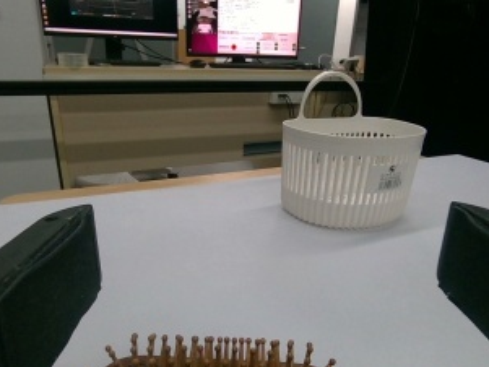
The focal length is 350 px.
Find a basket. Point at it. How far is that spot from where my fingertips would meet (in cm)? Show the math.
Where the fingertips would meet: pixel (261, 218), depth ≈ 11.4 cm
Basket: pixel (351, 156), depth ≈ 33.8 cm
Forward = object depth - fingertip depth = 33.8 - 11.4 = 22.4 cm
Right of the fingertips ≈ 10.6 cm
Down from the fingertips ≈ -4.4 cm
Straight-line distance = sqrt(forward^2 + right^2 + down^2) = sqrt(22.4^2 + 10.6^2 + (-4.4)^2) = 25.2 cm
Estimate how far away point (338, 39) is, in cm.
463.6
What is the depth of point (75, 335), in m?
0.223
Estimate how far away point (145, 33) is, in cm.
168.6
